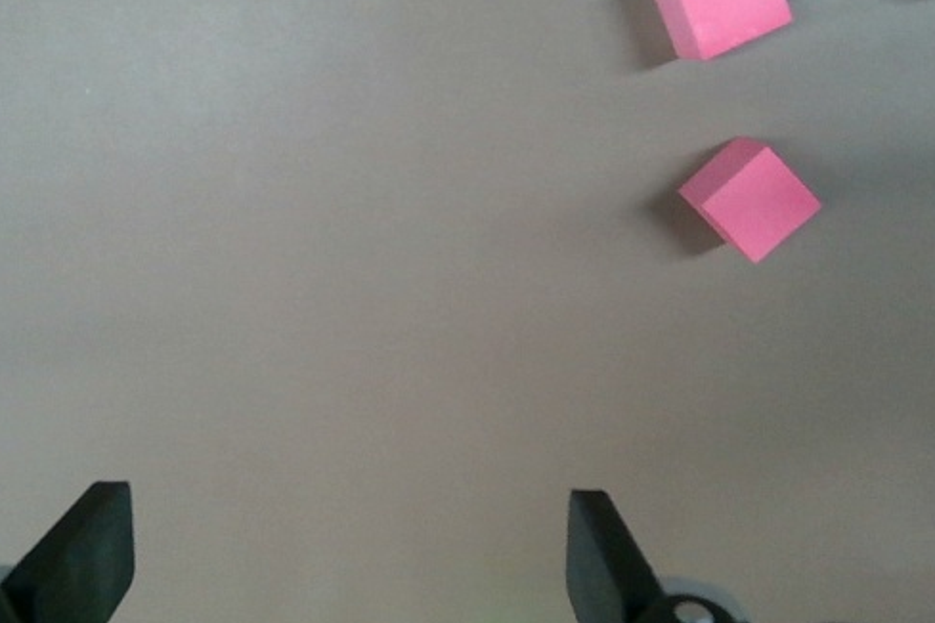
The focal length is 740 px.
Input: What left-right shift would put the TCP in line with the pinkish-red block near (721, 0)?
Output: Right 8.7 in.
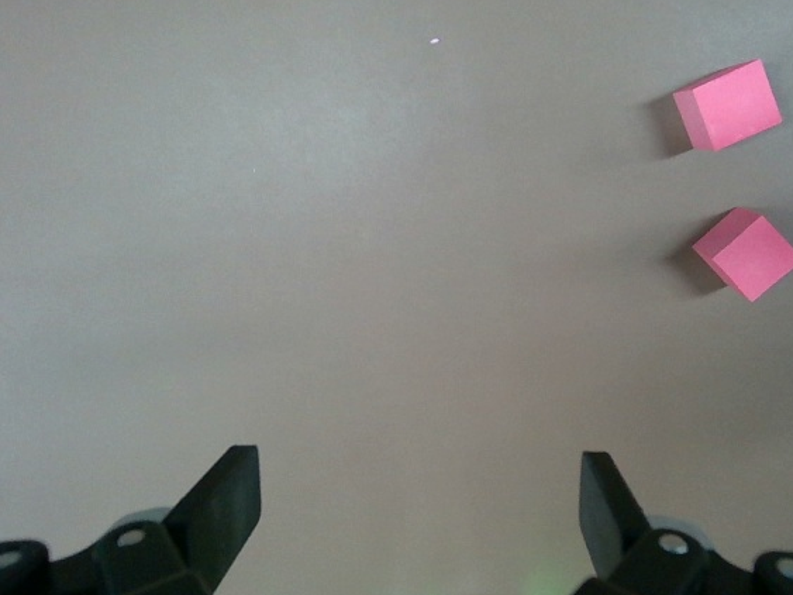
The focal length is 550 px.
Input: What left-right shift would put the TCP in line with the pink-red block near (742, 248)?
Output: Right 10.9 in.
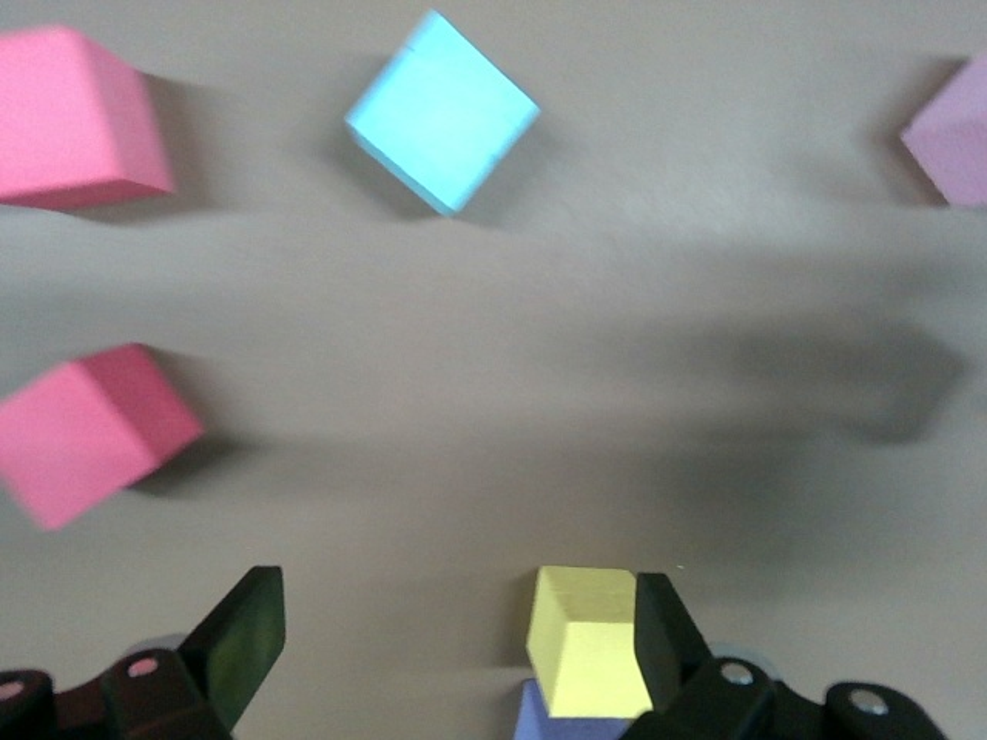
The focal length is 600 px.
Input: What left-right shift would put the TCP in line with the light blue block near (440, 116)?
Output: Left 0.6 in.
